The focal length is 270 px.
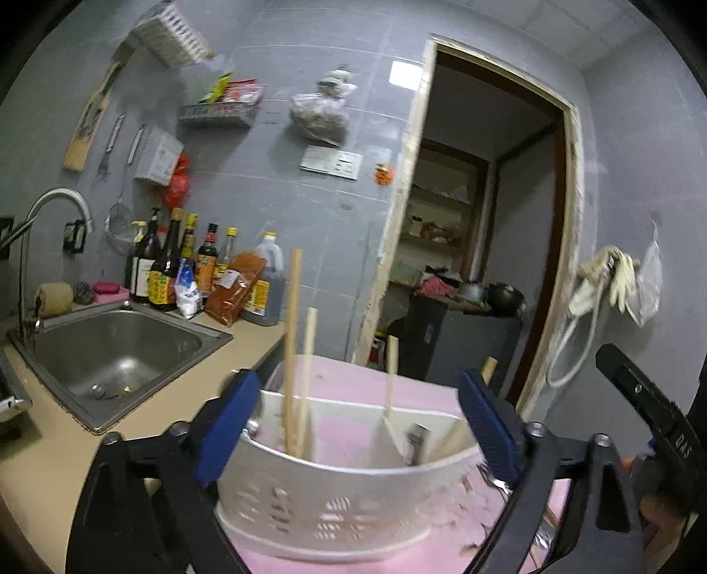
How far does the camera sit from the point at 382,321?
2.110 m

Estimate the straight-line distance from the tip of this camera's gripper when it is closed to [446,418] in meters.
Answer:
0.114

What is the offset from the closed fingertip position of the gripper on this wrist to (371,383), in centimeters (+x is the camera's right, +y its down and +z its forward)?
(3.2, 12.6, 36.5)

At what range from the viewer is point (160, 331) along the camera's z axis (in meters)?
0.520

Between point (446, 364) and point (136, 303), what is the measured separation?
123.5cm

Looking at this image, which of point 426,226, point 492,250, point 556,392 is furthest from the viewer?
point 426,226

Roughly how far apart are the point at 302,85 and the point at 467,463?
3.366 feet

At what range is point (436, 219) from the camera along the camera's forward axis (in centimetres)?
207.3

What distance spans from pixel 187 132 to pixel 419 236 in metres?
1.748

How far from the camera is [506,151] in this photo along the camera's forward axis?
5.339 ft

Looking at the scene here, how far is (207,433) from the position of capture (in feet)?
0.212

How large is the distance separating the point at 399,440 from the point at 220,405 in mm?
163

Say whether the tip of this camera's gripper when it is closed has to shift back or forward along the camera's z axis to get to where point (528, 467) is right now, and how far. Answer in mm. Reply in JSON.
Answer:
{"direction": "back", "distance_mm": 77}

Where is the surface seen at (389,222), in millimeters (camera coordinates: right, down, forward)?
(100, -222, 777)

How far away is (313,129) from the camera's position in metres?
0.659

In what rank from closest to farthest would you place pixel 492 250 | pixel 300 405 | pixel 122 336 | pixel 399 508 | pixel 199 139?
pixel 399 508
pixel 300 405
pixel 122 336
pixel 199 139
pixel 492 250

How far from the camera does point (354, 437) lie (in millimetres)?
194

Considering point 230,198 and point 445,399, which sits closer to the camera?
point 445,399

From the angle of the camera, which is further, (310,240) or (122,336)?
(310,240)

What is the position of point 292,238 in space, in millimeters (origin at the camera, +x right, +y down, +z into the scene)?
(-182, -175, 767)

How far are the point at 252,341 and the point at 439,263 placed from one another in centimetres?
182.5

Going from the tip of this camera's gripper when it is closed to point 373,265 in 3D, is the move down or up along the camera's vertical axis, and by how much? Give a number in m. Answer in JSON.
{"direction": "up", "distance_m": 0.130}

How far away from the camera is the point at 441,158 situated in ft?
6.439

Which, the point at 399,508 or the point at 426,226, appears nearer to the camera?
the point at 399,508

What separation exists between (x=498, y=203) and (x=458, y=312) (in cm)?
115.0

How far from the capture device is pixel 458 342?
3.903 feet

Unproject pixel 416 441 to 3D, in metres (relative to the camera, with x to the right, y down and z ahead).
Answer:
(0.050, 0.117, 0.195)
